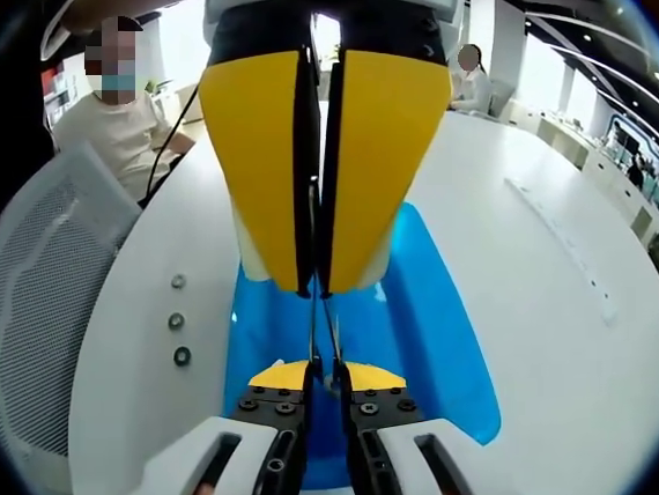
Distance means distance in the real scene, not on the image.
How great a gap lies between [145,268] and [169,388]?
5.20 inches

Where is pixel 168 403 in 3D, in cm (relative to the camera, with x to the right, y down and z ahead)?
(-11.1, 10.6, 11.5)

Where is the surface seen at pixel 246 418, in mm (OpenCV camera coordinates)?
(-26, 53, 59)

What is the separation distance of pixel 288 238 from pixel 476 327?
0.179 m

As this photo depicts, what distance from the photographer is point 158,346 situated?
14.4 cm

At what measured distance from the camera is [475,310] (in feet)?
0.552

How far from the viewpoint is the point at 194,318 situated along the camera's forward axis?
0.164 metres

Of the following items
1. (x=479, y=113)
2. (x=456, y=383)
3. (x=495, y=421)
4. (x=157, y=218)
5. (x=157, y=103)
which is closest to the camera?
(x=495, y=421)

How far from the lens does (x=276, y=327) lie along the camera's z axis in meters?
0.161

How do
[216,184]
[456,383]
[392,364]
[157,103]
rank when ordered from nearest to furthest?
1. [456,383]
2. [392,364]
3. [216,184]
4. [157,103]

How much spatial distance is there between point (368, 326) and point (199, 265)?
0.515 ft

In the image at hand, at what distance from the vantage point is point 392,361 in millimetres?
143

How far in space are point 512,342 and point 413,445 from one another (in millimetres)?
160

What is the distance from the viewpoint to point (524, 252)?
0.695ft

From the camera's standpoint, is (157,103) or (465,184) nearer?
(465,184)

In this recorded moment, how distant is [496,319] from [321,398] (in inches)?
5.87

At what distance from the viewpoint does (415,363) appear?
13.9 cm

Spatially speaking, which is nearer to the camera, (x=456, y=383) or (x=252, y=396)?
(x=252, y=396)

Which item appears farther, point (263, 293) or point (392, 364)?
point (263, 293)

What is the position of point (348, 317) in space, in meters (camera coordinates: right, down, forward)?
(0.013, 0.049, 0.167)

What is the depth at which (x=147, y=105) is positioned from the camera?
1.977 feet

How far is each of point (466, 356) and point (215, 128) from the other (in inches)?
5.31

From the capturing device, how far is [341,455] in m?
0.100
